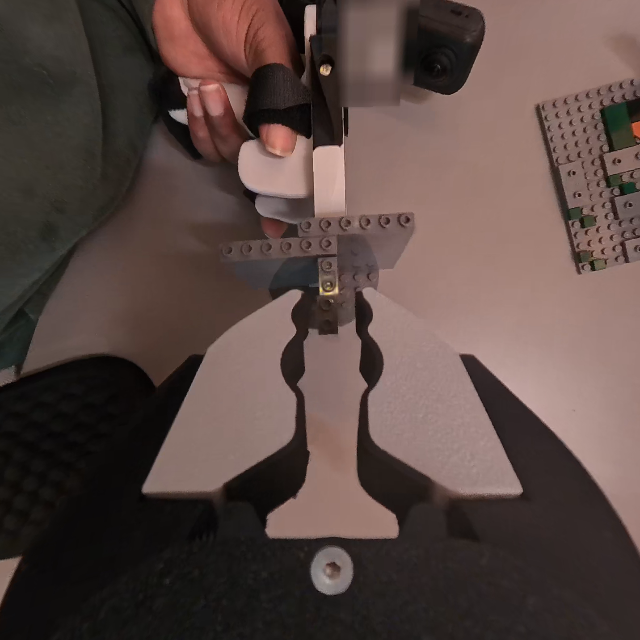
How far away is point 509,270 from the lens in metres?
0.265

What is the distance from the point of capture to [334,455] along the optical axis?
278 mm

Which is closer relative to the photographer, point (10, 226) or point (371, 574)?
point (371, 574)

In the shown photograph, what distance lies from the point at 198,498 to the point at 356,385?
219mm

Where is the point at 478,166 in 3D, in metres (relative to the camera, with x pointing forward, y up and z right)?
(0.265, 0.115, 0.119)

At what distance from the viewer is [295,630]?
0.044 m

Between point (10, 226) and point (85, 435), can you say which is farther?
point (85, 435)

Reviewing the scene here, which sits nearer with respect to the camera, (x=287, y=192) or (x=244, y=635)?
(x=244, y=635)

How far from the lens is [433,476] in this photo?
6.5 cm

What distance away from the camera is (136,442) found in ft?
0.240

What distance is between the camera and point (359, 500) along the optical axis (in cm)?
27.7

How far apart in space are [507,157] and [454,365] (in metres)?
0.243

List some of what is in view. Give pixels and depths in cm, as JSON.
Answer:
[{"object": "grey baseplate", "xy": [572, 148], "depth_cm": 25.3}, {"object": "grey lego assembly", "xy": [348, 234], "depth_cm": 14.9}, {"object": "thin dark strip", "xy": [328, 318], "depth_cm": 14.8}, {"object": "table", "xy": [483, 305], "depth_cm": 26.7}]

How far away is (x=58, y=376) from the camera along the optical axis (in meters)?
0.274

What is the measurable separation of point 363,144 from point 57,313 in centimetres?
27.3

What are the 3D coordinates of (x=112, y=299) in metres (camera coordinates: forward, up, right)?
(0.289, 0.017, -0.162)

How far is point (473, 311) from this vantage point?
0.267m
